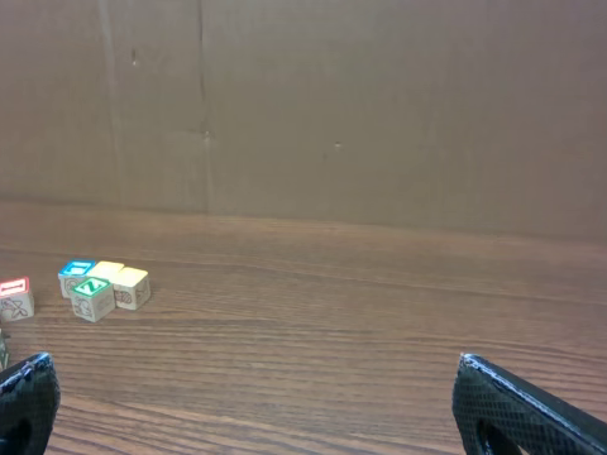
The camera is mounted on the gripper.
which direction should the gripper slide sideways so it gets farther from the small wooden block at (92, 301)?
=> right
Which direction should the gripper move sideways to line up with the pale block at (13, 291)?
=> left
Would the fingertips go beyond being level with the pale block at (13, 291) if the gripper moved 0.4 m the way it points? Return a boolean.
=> true
